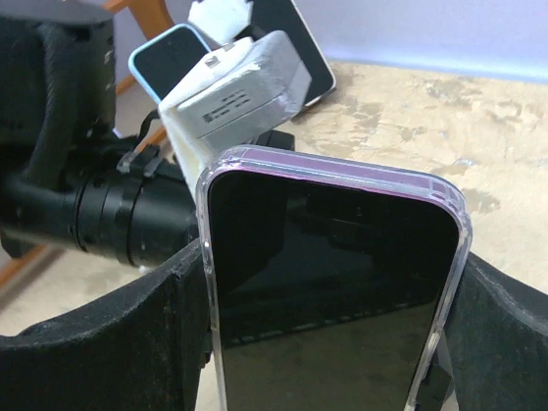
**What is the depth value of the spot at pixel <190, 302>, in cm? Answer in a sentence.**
The spot at pixel <190, 302> lies at roughly 11.7 centimeters from the camera.

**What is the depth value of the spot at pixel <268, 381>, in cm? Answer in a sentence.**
The spot at pixel <268, 381> lies at roughly 14.5 centimeters from the camera.

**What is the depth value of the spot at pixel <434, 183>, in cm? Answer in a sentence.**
The spot at pixel <434, 183> lies at roughly 10.3 centimeters from the camera.

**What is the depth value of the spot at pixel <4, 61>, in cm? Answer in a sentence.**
The spot at pixel <4, 61> lies at roughly 17.8 centimeters from the camera.

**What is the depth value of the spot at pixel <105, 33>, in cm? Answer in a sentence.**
The spot at pixel <105, 33> lies at roughly 18.8 centimeters from the camera.

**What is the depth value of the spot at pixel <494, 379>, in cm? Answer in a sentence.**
The spot at pixel <494, 379> lies at roughly 8.8 centimeters from the camera.

